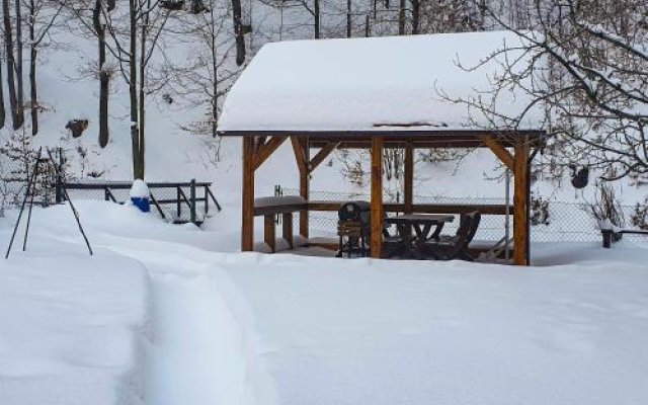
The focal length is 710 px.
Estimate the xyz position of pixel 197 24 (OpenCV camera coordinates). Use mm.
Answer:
(-6053, -8533, 34312)

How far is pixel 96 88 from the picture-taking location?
102 feet

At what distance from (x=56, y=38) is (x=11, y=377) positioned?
107 ft

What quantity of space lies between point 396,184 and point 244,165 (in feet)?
44.0

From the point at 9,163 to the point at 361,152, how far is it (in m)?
13.1

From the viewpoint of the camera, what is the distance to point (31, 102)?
90.5 ft

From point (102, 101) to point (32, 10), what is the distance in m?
5.50

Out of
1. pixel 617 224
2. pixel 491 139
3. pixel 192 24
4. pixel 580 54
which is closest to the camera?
pixel 580 54

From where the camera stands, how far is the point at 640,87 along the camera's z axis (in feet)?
22.8

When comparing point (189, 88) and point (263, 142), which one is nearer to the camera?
point (263, 142)

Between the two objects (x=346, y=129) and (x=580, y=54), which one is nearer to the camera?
(x=580, y=54)

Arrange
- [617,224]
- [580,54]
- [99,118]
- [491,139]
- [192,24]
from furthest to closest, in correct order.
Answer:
[192,24] > [99,118] > [617,224] > [491,139] > [580,54]

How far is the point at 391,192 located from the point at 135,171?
837cm

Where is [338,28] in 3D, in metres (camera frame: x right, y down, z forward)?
(0.74, -8.73, 35.91)

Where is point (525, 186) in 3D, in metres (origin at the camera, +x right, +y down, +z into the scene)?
(3.11, -0.24, 11.02)

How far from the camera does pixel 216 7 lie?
3669 cm

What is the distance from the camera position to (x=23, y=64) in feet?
106

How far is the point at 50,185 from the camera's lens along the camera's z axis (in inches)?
792

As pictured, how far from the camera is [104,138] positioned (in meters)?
27.7

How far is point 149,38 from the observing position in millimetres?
32031

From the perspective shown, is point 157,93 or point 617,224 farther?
point 157,93

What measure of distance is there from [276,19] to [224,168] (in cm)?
1329

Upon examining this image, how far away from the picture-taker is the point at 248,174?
11.8 m
